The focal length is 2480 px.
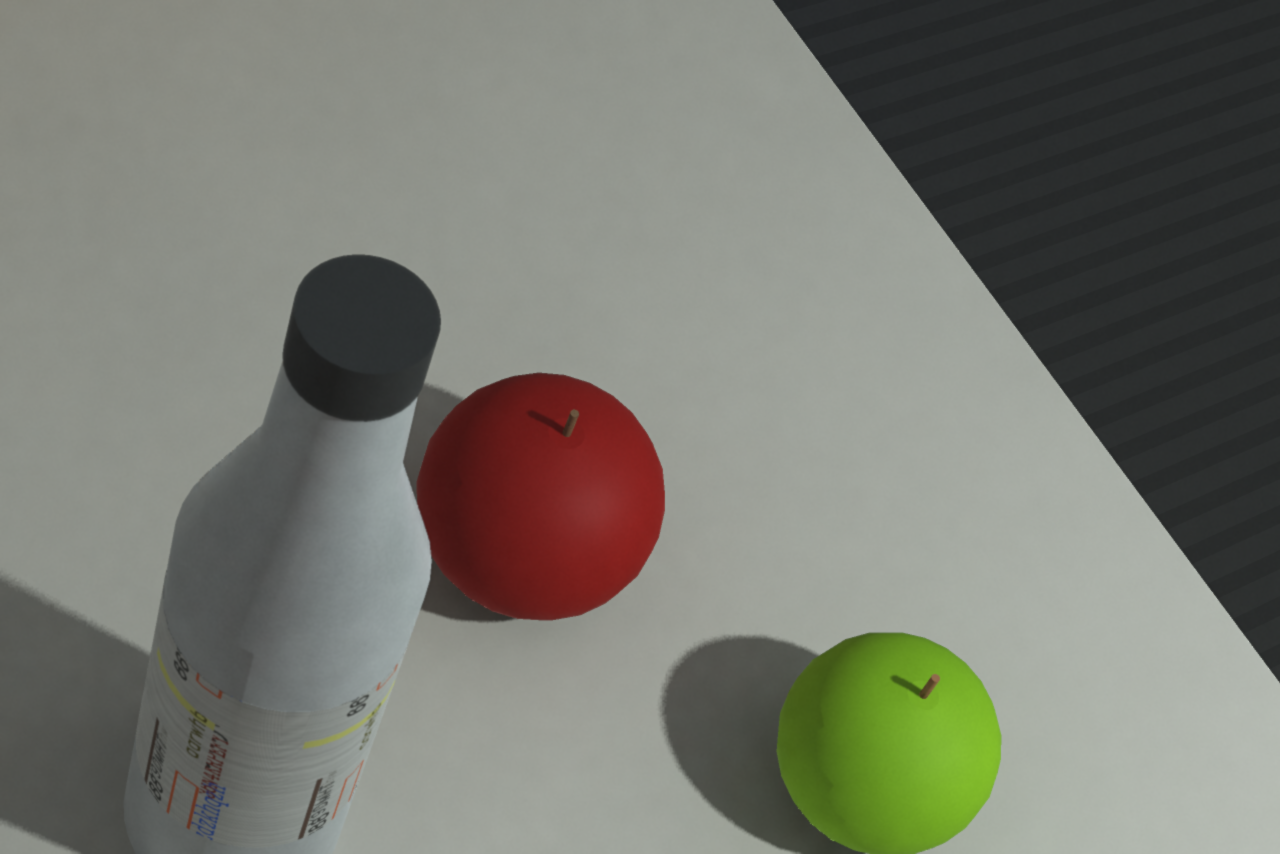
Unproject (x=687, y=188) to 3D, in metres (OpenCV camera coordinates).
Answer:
(0.016, -0.082, 0.855)

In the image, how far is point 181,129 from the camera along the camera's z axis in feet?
2.67

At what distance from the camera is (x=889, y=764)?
2.239 feet

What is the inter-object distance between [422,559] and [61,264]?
9.96 inches

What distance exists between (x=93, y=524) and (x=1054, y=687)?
29.9cm

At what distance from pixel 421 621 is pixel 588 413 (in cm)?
8.3

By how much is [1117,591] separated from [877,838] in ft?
0.51

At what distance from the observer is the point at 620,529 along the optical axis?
70.1 cm

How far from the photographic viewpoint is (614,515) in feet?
2.29

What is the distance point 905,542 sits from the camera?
31.22 inches

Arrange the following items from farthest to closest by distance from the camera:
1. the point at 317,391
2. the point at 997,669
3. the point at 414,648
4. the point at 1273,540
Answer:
the point at 1273,540
the point at 997,669
the point at 414,648
the point at 317,391

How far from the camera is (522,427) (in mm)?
699

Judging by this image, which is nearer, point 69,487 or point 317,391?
point 317,391

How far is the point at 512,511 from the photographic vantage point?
2.270 ft

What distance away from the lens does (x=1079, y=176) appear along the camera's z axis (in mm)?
2067

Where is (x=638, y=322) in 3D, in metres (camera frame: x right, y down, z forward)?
(0.000, -0.034, 0.816)

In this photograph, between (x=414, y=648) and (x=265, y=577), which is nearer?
(x=265, y=577)
